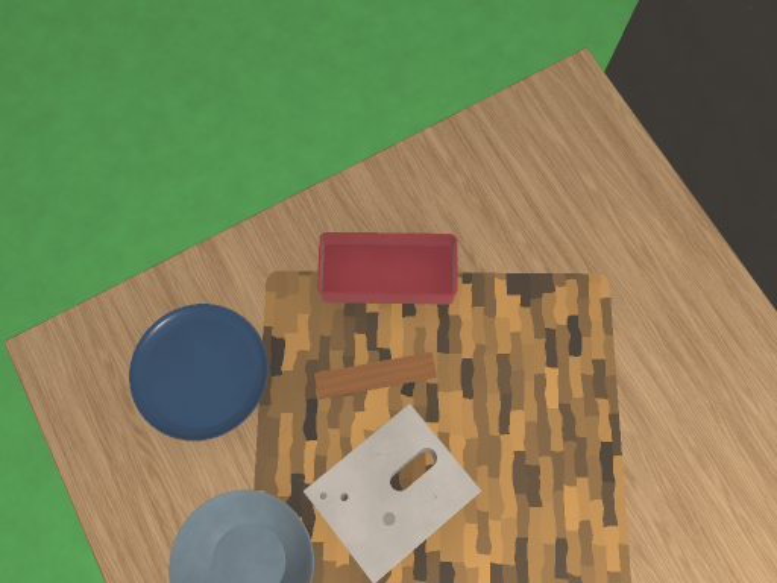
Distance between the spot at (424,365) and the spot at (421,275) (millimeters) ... 105
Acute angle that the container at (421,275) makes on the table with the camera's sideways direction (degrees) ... 1
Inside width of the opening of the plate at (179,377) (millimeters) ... 150
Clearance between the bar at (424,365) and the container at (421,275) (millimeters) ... 57
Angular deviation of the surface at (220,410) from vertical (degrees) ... 90
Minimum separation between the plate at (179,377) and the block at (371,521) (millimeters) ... 102
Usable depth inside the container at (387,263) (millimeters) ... 34
